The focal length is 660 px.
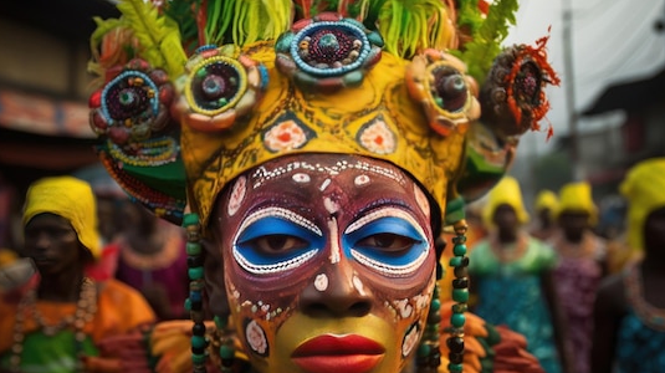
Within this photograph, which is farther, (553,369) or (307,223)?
(553,369)

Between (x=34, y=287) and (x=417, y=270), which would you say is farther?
(x=34, y=287)

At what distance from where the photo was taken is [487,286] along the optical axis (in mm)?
5575

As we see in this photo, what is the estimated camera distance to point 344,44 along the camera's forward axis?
5.67ft

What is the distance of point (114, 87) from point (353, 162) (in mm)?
744

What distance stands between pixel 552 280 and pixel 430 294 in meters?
4.06

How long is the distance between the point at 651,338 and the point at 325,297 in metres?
2.64

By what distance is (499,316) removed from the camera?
211 inches

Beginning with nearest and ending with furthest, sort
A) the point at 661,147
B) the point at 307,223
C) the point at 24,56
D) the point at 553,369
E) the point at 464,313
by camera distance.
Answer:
1. the point at 307,223
2. the point at 464,313
3. the point at 553,369
4. the point at 24,56
5. the point at 661,147

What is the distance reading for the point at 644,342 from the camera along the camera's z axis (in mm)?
3482

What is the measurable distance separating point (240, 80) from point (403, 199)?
523mm

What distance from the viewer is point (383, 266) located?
1623mm

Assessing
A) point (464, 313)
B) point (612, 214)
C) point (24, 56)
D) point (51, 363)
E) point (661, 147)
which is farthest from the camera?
point (661, 147)

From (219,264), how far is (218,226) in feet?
0.39

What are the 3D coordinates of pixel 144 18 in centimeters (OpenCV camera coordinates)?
(-54, -49, 193)

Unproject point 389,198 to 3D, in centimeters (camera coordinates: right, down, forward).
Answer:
(14, 3, 165)

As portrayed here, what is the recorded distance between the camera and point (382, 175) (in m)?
1.68

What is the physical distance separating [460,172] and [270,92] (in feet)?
2.04

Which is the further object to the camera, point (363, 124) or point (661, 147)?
point (661, 147)

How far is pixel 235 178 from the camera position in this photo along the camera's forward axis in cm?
177

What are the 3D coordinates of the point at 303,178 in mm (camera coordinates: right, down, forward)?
(-71, -20, 1642)

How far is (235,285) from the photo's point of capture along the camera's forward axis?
5.51ft

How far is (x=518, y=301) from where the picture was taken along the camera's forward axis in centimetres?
537
